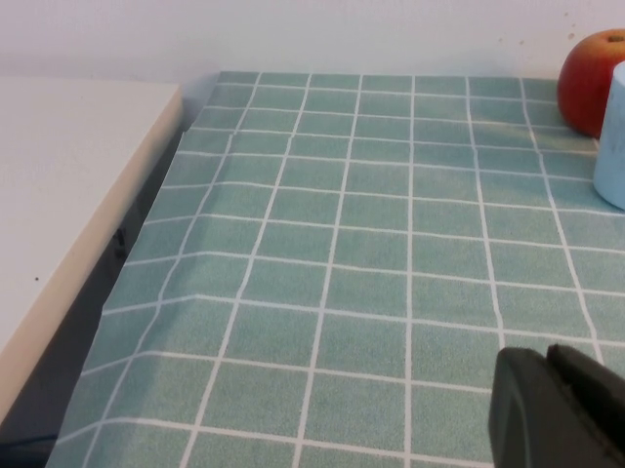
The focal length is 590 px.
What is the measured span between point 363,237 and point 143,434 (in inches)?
6.85

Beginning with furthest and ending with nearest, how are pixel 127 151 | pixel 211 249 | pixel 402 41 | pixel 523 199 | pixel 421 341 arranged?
pixel 402 41, pixel 127 151, pixel 523 199, pixel 211 249, pixel 421 341

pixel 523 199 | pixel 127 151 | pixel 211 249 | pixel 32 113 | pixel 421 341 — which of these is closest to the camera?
pixel 421 341

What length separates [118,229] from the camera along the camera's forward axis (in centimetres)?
43.1

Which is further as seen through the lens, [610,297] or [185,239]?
[185,239]

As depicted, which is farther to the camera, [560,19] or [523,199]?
[560,19]

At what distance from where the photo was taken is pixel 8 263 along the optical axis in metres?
0.345

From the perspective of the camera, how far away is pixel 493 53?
1.747 ft

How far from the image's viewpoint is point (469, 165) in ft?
1.423

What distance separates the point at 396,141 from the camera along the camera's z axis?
18.18 inches

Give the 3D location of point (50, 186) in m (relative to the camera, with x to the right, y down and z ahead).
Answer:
(-0.181, -0.036, 0.409)

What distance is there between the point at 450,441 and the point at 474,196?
192mm

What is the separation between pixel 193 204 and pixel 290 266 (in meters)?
0.093

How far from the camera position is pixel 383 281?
0.338 metres

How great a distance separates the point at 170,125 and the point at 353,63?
0.176m

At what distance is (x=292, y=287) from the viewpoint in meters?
0.335

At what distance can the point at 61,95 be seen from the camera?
1.708 feet

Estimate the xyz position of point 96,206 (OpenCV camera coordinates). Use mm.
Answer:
(-143, -22, 390)

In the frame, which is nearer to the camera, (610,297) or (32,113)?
(610,297)

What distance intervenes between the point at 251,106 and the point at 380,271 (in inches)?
9.02

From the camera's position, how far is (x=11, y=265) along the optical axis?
344mm

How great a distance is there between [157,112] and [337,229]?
217mm

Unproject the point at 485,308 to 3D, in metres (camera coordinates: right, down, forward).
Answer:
(0.092, 0.037, 0.322)
